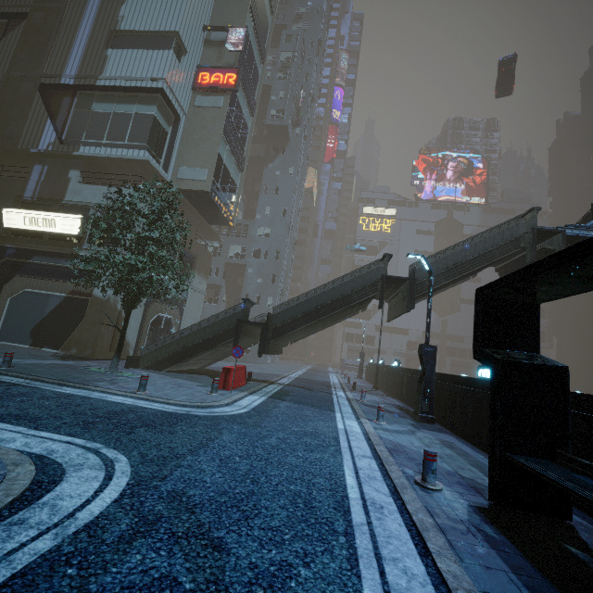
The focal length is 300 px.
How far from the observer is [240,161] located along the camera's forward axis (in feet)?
86.7

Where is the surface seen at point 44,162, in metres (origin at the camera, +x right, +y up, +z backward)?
(-16.15, 8.59, -19.03)

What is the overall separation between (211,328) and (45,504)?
477 inches

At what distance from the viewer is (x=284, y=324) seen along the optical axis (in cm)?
1477

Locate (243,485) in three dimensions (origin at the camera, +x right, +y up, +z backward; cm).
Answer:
(-77, -273, -427)

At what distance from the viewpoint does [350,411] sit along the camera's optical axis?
11.8 meters

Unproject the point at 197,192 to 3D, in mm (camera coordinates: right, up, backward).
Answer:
(-7046, 7443, -21172)

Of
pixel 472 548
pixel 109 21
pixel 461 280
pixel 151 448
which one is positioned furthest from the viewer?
pixel 109 21

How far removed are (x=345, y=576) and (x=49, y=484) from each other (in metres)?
3.61

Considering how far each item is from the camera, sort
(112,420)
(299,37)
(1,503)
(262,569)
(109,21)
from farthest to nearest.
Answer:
(299,37)
(109,21)
(112,420)
(1,503)
(262,569)

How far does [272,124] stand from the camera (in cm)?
3812

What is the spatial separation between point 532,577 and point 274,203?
39.5 metres

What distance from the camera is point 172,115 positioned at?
2138cm

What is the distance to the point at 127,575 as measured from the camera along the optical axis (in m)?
2.44

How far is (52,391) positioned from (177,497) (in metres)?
6.69

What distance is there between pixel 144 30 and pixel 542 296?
27.8 m

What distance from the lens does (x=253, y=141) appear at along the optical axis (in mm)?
41406

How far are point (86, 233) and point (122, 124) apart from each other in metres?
7.89

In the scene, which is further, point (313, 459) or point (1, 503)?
point (313, 459)

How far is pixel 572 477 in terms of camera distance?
13.1 ft

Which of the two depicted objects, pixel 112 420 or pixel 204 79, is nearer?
pixel 112 420

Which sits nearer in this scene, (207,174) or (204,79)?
(207,174)

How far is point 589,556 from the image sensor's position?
148 inches
